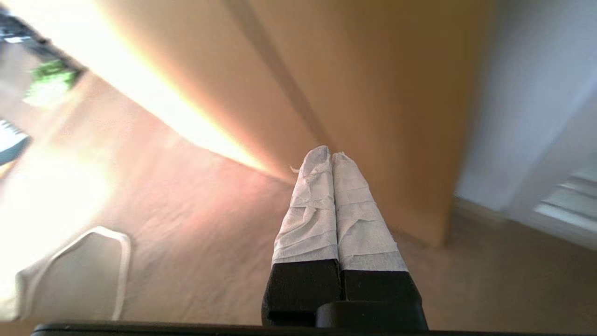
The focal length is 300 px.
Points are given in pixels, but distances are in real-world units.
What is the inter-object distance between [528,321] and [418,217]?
28.2 cm

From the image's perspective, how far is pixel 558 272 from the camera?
0.566m

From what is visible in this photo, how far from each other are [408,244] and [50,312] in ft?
4.069

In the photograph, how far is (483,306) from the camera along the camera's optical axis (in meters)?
0.586

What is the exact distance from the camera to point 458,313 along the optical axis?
0.594 m

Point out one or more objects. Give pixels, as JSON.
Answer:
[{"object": "light wood cabinet", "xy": [382, 93]}]

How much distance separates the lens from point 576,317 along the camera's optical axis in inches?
20.99

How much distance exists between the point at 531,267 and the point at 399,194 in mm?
340

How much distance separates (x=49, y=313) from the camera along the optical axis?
1.066m

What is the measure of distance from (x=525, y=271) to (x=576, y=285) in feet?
0.252

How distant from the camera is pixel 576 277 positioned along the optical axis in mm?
554

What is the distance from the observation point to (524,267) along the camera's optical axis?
588 millimetres

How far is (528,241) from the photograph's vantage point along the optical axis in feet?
1.980

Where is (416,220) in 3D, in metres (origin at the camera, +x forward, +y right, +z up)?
(0.571, 0.222, -0.091)

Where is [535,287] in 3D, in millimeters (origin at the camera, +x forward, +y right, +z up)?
(569, 451, -221)
